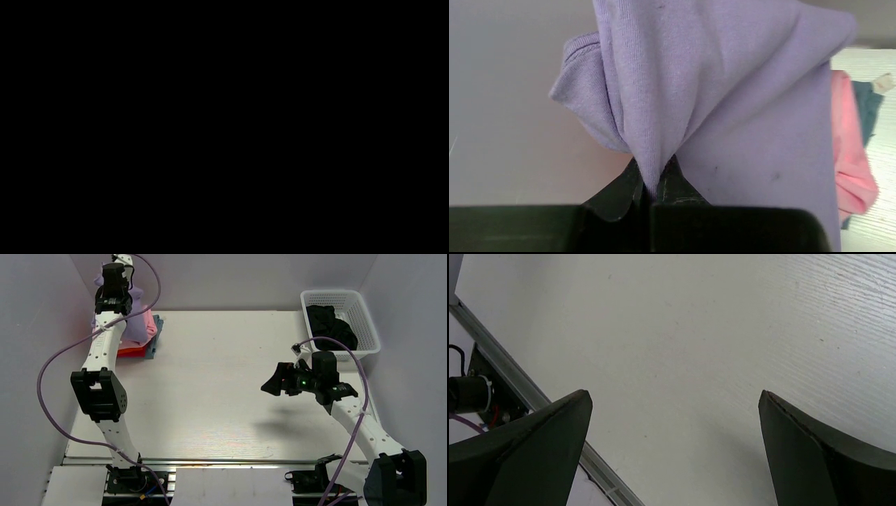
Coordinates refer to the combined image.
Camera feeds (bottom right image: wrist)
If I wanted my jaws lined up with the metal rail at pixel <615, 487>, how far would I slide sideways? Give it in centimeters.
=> left by 8.2 centimeters
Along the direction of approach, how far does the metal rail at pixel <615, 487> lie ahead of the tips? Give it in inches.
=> about 1.6 inches
